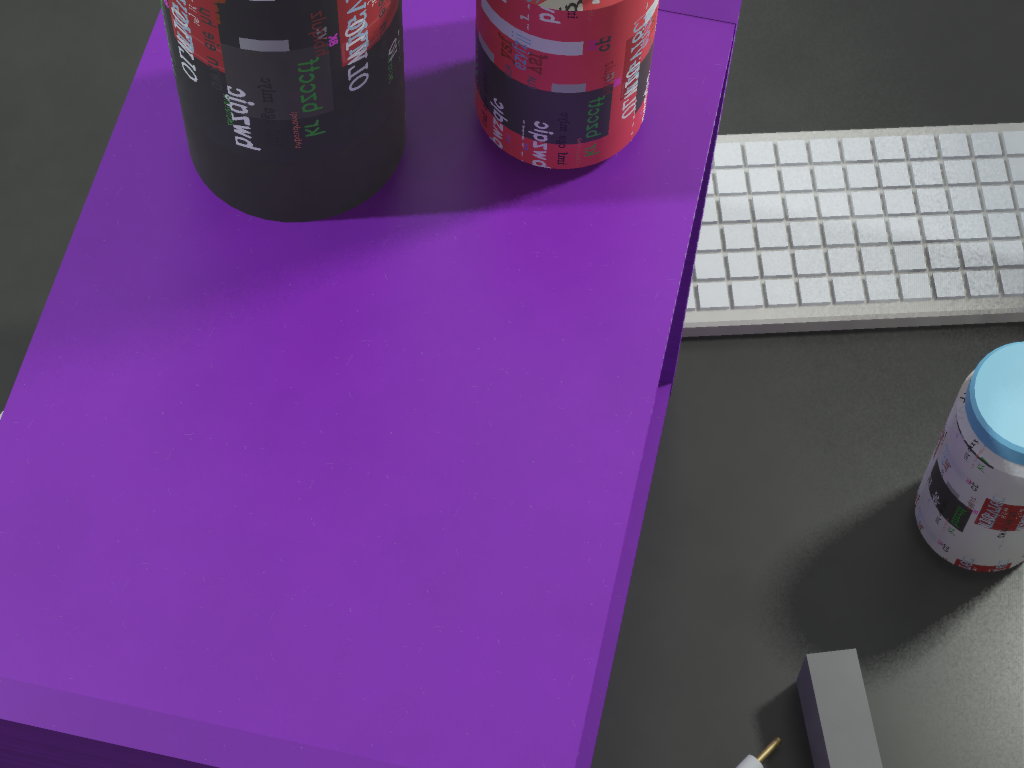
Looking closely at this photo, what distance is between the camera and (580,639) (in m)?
0.742

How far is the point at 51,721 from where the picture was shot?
723mm

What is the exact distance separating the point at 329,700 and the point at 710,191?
1.817 feet

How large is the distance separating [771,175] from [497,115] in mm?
419

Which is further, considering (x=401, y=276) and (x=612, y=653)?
(x=612, y=653)

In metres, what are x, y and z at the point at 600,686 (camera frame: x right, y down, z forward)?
(0.045, 0.152, 1.058)

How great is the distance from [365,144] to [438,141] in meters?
0.053

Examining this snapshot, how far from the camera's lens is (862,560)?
3.648 ft

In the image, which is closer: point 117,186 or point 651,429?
point 117,186

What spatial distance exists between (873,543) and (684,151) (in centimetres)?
34.5

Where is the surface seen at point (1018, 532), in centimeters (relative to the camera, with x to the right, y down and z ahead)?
(25.6, 7.5, 106.3)

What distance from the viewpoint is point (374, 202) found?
2.730 feet

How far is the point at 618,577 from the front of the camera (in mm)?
1088

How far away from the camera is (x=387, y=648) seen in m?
0.739

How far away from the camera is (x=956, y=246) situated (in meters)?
1.194

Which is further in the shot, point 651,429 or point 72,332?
point 651,429

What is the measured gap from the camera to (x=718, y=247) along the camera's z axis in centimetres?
118.7

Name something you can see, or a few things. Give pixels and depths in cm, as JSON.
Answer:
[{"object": "keyboard", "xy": [861, 230], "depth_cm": 119.5}]
